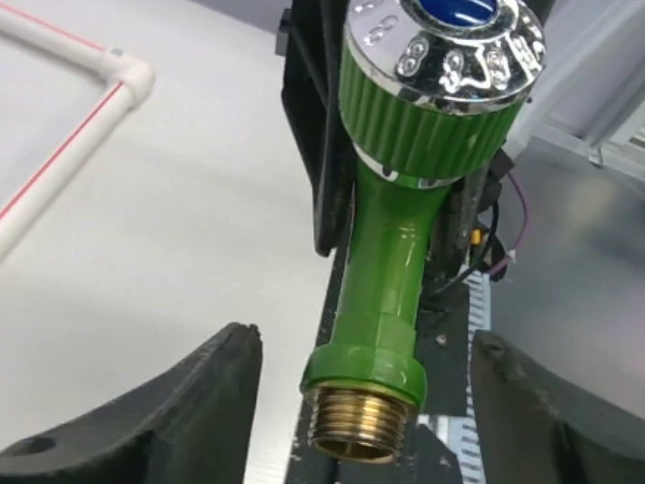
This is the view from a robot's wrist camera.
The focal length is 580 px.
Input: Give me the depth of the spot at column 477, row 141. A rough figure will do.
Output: 11 cm
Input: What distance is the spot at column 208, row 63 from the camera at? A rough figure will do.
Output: 67 cm
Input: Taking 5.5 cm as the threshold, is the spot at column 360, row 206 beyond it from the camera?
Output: yes
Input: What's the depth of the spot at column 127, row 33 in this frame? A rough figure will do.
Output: 66 cm
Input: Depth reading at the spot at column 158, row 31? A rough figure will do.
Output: 67 cm
